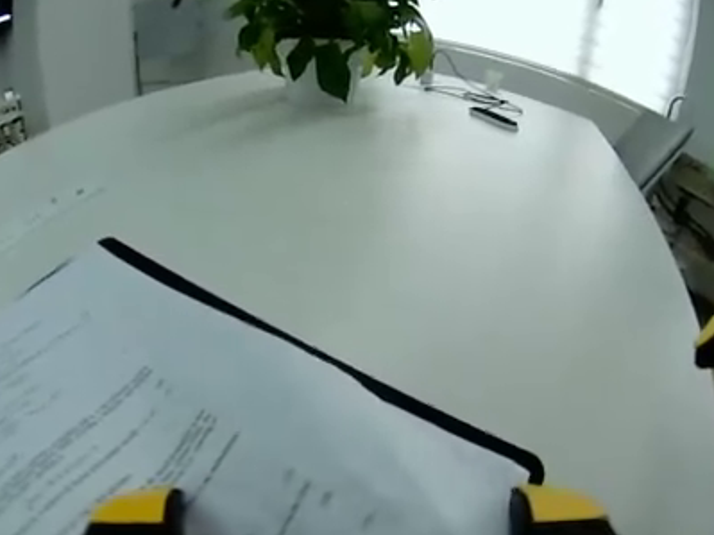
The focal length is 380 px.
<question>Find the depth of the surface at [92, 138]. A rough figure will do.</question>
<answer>51 cm</answer>
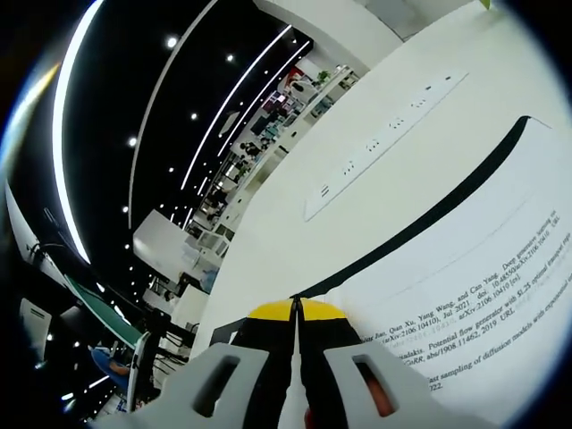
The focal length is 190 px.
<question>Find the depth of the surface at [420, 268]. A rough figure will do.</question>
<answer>7 cm</answer>
